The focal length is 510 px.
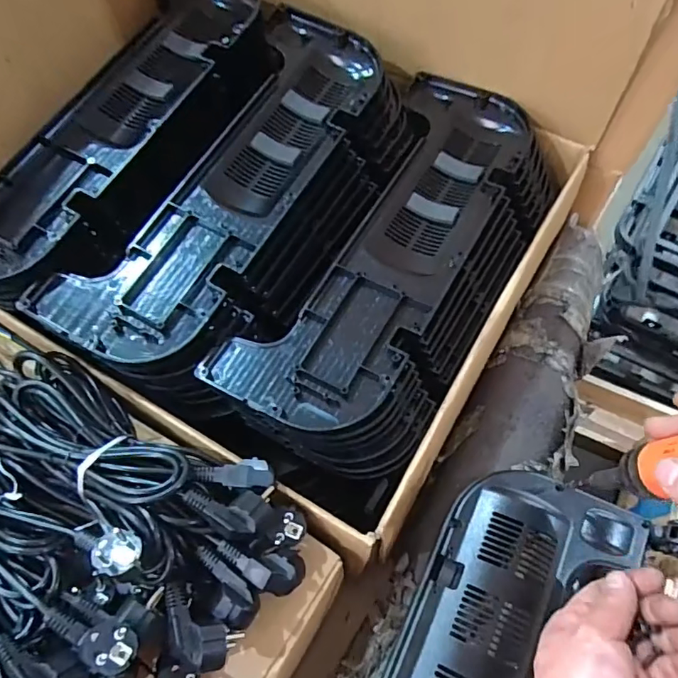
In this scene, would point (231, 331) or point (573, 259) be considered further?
point (573, 259)

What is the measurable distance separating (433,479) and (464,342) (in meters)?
0.157

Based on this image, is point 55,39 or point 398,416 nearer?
point 398,416

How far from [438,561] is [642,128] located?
543 millimetres

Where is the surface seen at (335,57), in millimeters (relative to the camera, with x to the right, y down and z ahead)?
(-5, -312, 631)

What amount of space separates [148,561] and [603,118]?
661 millimetres

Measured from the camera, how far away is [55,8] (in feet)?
2.078

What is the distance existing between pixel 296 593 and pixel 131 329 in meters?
0.290

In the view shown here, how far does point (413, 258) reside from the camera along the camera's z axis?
1.824 ft

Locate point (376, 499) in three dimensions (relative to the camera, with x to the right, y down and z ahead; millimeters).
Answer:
(39, 167, 509)

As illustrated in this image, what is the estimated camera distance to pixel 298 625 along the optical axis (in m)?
0.410

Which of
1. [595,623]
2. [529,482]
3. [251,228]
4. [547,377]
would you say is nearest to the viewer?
[595,623]

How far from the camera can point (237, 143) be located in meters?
0.603

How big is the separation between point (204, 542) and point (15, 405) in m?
0.218

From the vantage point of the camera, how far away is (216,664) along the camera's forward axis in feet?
1.139

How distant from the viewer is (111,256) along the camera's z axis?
55.1cm

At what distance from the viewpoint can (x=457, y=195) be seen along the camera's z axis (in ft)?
1.982

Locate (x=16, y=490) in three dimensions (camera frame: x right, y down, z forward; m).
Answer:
(-0.298, 0.142, 0.455)

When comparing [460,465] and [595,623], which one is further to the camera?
[460,465]

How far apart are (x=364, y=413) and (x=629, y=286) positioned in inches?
38.69

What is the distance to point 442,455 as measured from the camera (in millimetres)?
577

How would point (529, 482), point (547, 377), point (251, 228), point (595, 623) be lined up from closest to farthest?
point (595, 623) → point (529, 482) → point (251, 228) → point (547, 377)

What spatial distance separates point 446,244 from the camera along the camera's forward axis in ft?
1.859
